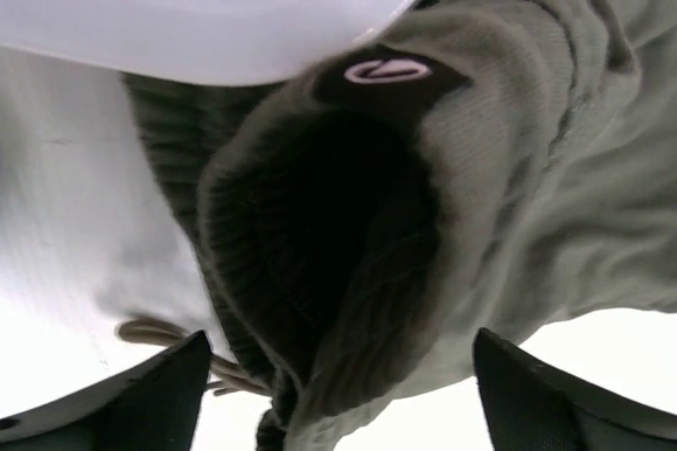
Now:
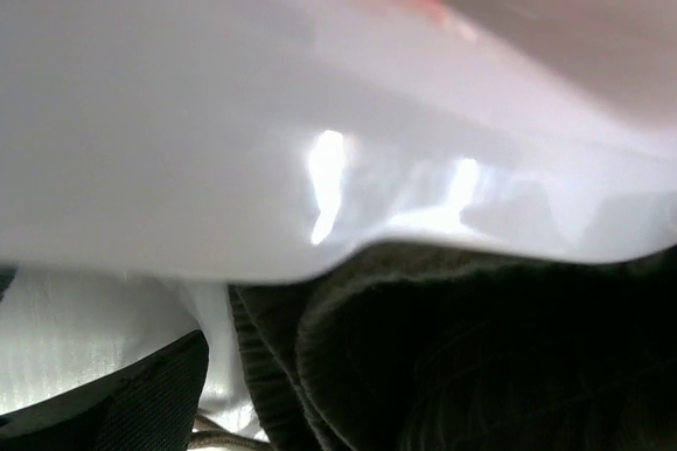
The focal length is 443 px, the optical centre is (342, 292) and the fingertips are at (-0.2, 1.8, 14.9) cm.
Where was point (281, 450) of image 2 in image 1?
[246, 369]
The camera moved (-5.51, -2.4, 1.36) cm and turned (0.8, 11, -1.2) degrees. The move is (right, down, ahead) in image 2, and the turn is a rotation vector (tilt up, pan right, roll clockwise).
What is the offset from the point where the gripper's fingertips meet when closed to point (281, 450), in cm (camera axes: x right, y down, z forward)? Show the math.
In image 1: (246, 369)
Lens distortion: small
With the camera's turn undone = (246, 369) rotated by (-0.8, -11, 1.2) degrees = (150, 377)
Parallax in x = 150 - 281 = -131 px
Pixels from centre = 150 - 342 = -192 px
Depth = (focal length * move right - pixels from centre * move ahead) / parallax = (443 * (-5.51) - (-192) * 1.36) / (-131) = (-2440.93 - (-261.12)) / (-131) = -2179.81 / (-131) = 16.6 cm
Right of the camera = (x - centre x) * depth / focal length = (281 - 342) * 16.6 / 443 = -2.3 cm
Down from the camera = (y - centre y) * depth / focal length = (450 - 292) * 16.6 / 443 = 5.9 cm
From the fingertips = (right, down, depth) - fingertips = (-2.3, 5.9, 16.6) - (-0.2, 1.8, 14.9) = (-2.1, 4.1, 1.7) cm
Between the fingers? no
